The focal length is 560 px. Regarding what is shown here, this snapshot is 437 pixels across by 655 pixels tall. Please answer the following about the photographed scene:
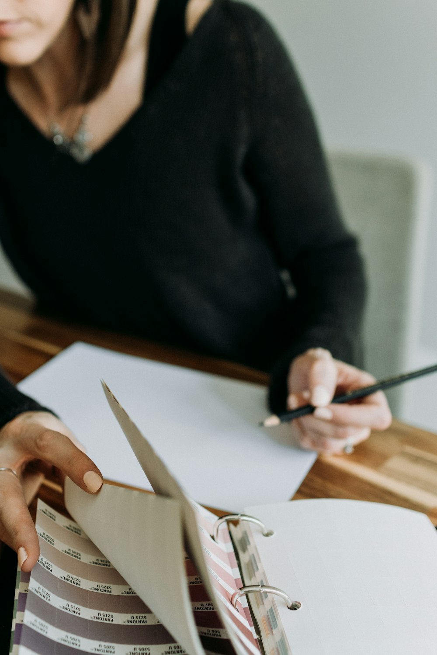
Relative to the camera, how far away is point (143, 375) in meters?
0.67

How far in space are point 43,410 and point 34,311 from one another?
0.36 metres

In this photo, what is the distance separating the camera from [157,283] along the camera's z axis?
0.83 meters

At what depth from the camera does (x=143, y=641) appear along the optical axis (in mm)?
312

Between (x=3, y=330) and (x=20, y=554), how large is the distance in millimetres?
501

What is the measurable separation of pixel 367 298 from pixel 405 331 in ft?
0.52

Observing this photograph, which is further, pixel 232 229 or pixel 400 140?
pixel 400 140

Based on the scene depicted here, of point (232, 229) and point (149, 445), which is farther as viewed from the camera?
point (232, 229)

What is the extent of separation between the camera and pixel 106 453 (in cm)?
54

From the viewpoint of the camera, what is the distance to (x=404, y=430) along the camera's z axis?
0.57m

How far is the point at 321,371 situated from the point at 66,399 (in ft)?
0.93

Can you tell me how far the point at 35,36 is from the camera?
0.65 metres

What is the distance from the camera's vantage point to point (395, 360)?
0.92 meters

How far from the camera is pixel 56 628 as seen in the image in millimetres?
304

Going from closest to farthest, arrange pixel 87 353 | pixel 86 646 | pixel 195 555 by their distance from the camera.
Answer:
pixel 195 555 → pixel 86 646 → pixel 87 353

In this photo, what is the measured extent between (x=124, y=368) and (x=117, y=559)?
1.24 feet

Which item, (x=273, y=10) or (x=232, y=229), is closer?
(x=232, y=229)

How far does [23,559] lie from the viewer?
1.07 feet

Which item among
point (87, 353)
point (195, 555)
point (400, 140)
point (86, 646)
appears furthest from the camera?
point (400, 140)

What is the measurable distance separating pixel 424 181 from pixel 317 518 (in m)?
0.61

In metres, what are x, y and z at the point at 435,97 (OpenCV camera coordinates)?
(0.53, -0.56, 1.37)

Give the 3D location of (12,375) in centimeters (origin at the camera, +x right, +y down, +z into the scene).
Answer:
(-25, 6, 68)

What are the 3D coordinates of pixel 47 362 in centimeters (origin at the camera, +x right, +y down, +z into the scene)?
(-21, 4, 70)
